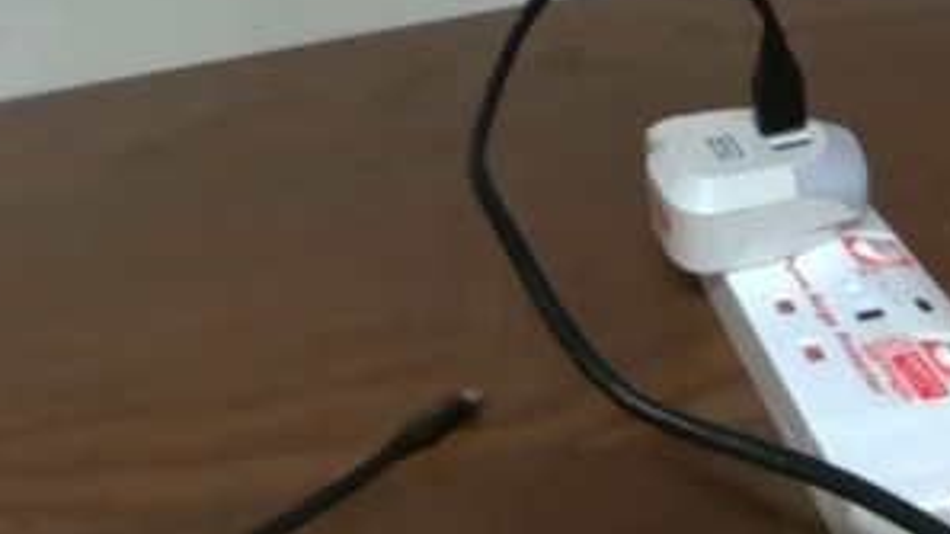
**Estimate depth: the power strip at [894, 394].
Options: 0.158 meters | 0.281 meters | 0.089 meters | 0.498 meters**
0.281 meters

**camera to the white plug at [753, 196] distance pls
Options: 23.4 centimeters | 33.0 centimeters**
33.0 centimeters

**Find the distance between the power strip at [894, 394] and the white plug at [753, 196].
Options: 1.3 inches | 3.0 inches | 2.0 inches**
3.0 inches

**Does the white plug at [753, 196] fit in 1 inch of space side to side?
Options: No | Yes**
No

